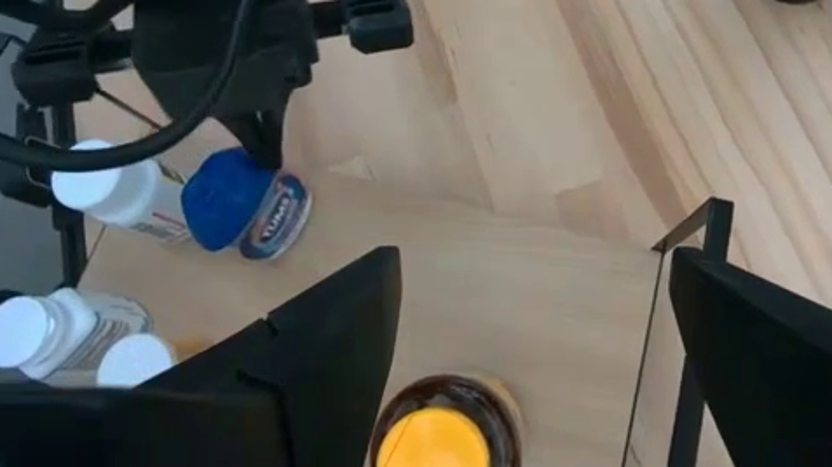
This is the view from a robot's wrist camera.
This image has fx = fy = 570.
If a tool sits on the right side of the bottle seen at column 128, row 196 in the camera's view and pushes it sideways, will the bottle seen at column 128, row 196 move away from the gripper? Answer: yes
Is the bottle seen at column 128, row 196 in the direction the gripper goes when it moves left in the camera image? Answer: yes
